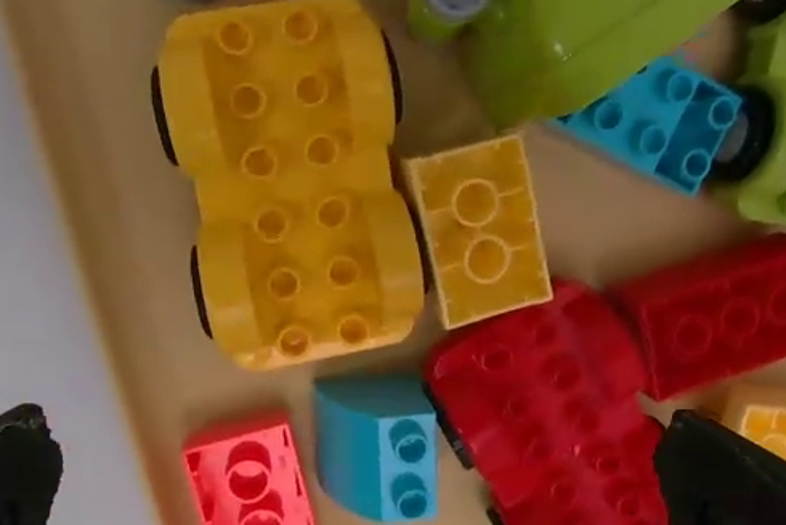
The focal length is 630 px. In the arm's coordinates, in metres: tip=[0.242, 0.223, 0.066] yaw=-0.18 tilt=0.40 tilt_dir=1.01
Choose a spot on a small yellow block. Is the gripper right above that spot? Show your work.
Small yellow block: pixel (478, 235)
Where the gripper would land: (316, 335)
Error right in the image ≈ 0.046 m
Error up in the image ≈ 0.023 m
Image right, in the arm's axes = (cos(yaw), sin(yaw)) = (cos(-0.18), sin(-0.18)) = (0.984, -0.179)
Image up, in the arm's axes = (-sin(yaw), cos(yaw)) = (0.179, 0.984)
Move = error right × image right + error up × image up = 0.046 × (0.984, -0.179) + 0.023 × (0.179, 0.984) = (0.049, 0.014) m
New position = tip + move = (0.242, 0.223) + (0.049, 0.014) = (0.291, 0.237) m
Length of the move = √(0.049² + 0.014²) = 0.051 m
Lined up (within 0.02 m)? 0.051 ≥ 0.02, so no
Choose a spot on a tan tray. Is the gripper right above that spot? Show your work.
Tan tray: pixel (154, 357)
Where the gripper would land: (316, 335)
Error right in the image ≈ -0.044 m
Error up in the image ≈ -0.015 m
Image right, in the arm's axes = (cos(yaw), sin(yaw)) = (cos(-0.18), sin(-0.18)) = (0.984, -0.179)
Image up, in the arm's axes = (-sin(yaw), cos(yaw)) = (0.179, 0.984)
Move = error right × image right + error up × image up = -0.044 × (0.984, -0.179) + (-0.015) × (0.179, 0.984) = (-0.046, -0.007) m
New position = tip + move = (0.242, 0.223) + (-0.046, -0.007) = (0.196, 0.216) m
Length of the move = √((-0.046)² + (-0.007)²) = 0.047 m
Lined up (within 0.02 m)? 0.047 ≥ 0.02, so no
